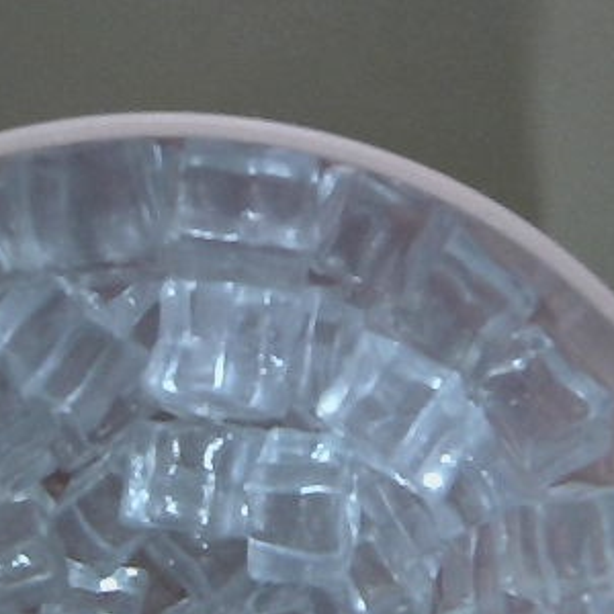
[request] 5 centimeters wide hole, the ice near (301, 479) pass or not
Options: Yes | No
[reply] Yes
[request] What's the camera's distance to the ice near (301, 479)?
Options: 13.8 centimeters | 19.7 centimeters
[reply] 19.7 centimeters
